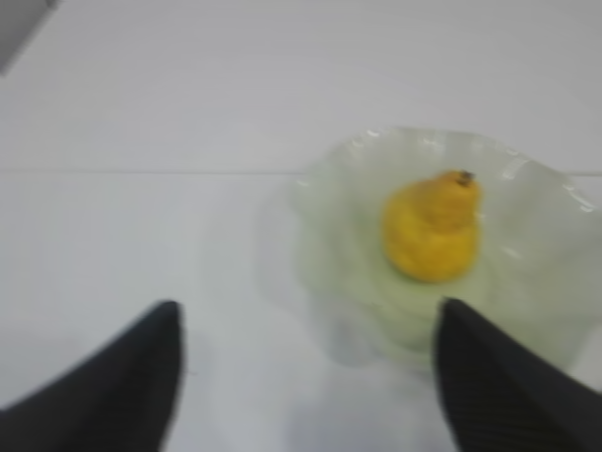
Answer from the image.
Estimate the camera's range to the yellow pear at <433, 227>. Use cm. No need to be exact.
About 30 cm.

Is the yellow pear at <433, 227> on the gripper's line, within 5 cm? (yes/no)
No

